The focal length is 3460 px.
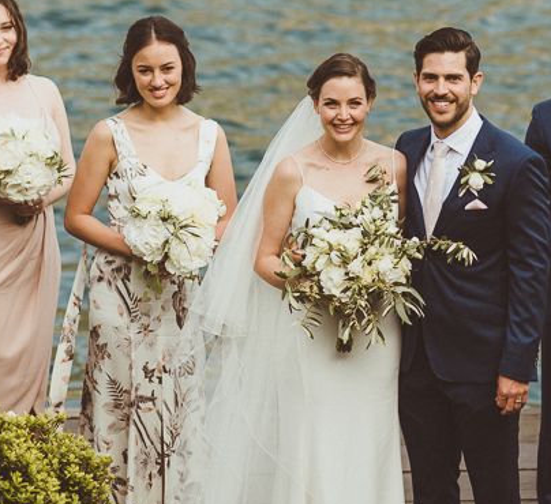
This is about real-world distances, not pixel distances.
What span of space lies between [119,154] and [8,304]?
4.00 ft

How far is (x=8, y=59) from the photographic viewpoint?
13531mm

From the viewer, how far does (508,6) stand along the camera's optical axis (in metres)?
31.8

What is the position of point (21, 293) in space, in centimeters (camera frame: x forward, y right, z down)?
(1384, -102, 17)

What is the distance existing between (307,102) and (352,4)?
20.2 meters

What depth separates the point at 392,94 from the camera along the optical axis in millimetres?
27911

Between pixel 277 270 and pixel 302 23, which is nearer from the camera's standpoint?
pixel 277 270

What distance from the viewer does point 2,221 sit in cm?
1365

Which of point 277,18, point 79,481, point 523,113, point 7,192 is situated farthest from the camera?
point 277,18

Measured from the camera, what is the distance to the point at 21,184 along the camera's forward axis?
13.0 metres

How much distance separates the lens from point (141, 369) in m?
13.0

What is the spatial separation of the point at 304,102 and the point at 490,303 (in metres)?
1.13

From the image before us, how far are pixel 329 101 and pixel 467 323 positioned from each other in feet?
2.91

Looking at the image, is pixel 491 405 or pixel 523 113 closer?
pixel 491 405

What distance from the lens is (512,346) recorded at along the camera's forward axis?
1160 centimetres

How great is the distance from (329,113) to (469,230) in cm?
62

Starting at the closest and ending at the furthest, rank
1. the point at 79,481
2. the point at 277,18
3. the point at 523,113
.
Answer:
1. the point at 79,481
2. the point at 523,113
3. the point at 277,18

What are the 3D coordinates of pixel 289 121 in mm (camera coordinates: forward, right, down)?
(12445, 51, -468)

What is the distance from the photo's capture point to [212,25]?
103 feet

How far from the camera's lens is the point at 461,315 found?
1174 centimetres

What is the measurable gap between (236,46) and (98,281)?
17413 millimetres

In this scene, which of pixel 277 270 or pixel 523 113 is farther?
pixel 523 113

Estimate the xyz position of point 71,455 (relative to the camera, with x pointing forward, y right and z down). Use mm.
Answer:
(11153, -656, 656)
